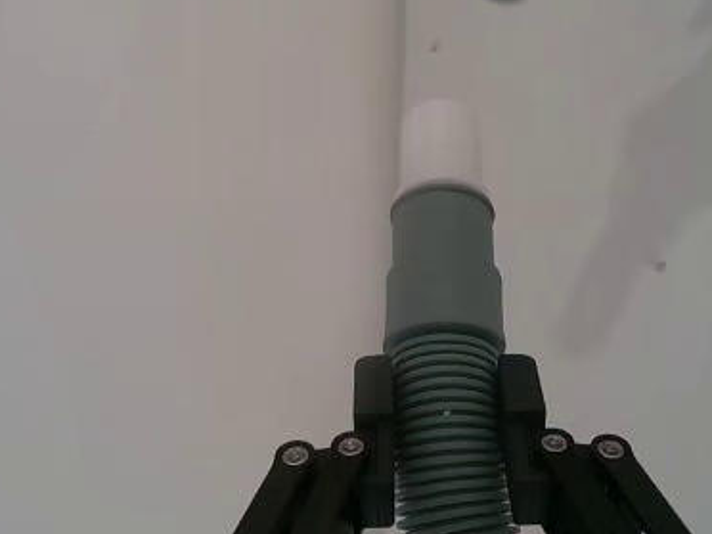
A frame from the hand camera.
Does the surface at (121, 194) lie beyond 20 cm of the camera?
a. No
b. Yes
b

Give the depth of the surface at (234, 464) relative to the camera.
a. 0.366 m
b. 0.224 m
a

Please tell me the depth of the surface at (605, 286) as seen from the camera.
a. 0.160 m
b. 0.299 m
b

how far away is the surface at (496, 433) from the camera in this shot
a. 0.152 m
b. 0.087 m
a

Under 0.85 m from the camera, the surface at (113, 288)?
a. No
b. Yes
b

